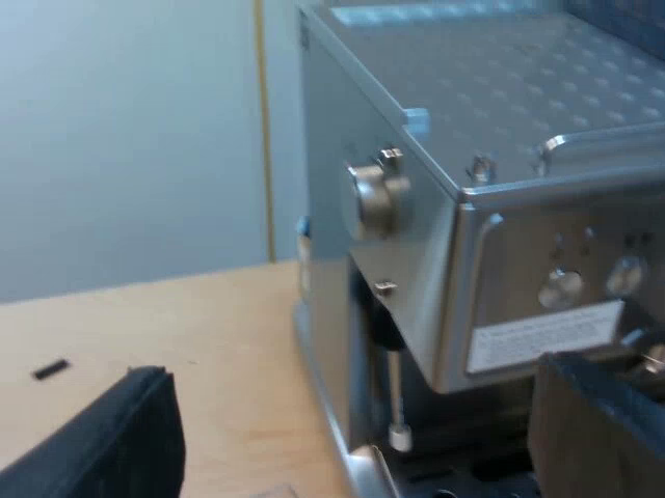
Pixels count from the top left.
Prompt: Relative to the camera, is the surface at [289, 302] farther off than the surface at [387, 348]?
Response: yes

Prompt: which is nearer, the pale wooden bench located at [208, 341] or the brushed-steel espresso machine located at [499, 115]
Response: the brushed-steel espresso machine

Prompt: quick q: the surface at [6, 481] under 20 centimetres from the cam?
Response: yes

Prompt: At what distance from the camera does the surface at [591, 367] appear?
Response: 10.6 centimetres

